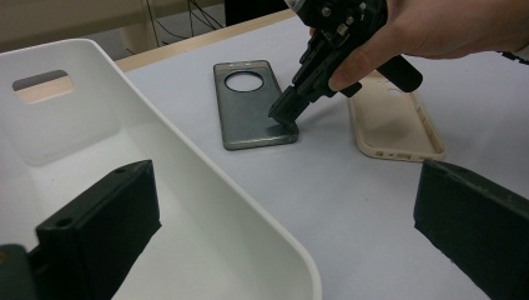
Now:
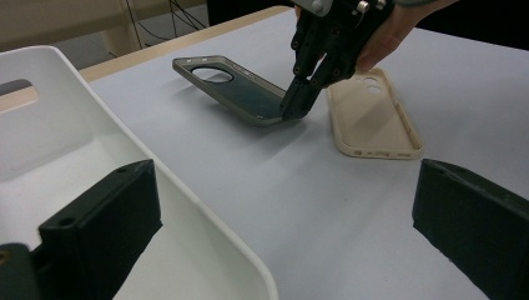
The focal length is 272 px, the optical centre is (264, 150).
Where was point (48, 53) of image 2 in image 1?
[86, 45]
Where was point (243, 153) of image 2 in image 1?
[265, 149]
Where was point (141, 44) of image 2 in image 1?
[158, 42]
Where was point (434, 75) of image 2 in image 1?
[457, 80]
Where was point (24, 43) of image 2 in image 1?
[47, 37]
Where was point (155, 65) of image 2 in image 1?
[178, 61]
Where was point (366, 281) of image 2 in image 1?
[388, 280]
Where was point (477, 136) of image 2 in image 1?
[501, 143]
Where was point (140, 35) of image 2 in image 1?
[157, 33]
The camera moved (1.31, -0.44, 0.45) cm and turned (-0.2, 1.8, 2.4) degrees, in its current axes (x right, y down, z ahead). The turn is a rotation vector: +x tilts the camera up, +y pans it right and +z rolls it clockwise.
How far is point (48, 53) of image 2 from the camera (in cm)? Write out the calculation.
Same point in image 1: (86, 45)
Lens distortion: small
With the camera's turn undone = (86, 45) rotated by (0.2, -1.8, -2.4) degrees = (69, 50)
Parallax in x = 69 − 48 = 21 px
Pixels from centre = 69 − 264 = -195 px
Depth = (focal length × move right − pixels from centre × move ahead) ÷ parallax = (272 × 1.31 − (-195) × 0.45) ÷ 21 = (356.32 − (-87.75)) ÷ 21 = 444.07 ÷ 21 = 21.1 cm
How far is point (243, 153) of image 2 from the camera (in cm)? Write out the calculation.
Same point in image 1: (265, 149)
Lens distortion: small
With the camera's turn undone = (265, 149) rotated by (0.2, -1.8, -2.4) degrees = (256, 148)
Parallax in x = 256 − 243 = 13 px
Pixels from centre = 256 − 264 = -8 px
Depth = (focal length × move right − pixels from centre × move ahead) ÷ parallax = (272 × 1.31 − (-8) × 0.45) ÷ 13 = (356.32 − (-3.6)) ÷ 13 = 359.92 ÷ 13 = 27.7 cm
